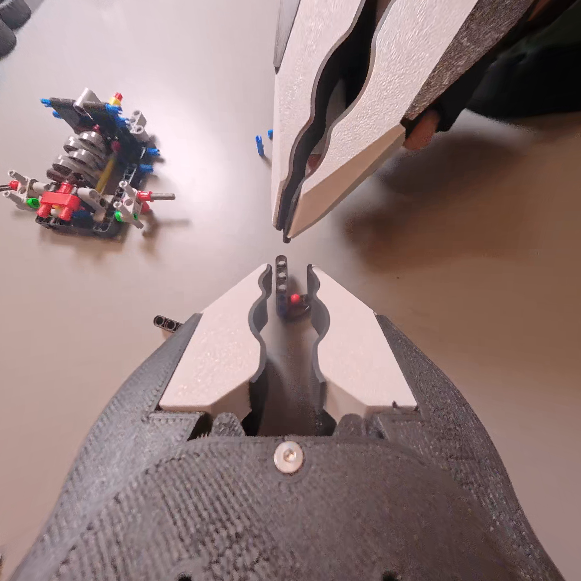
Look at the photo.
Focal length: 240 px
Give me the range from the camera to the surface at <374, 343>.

0.082 m

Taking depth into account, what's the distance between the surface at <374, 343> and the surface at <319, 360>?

0.021 m

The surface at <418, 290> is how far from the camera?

0.158 m

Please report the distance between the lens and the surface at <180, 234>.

0.176 m

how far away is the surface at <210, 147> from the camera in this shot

0.197 m

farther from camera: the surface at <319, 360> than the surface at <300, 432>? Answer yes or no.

no

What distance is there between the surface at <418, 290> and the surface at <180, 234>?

0.168 m

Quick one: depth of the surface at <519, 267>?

0.159 m

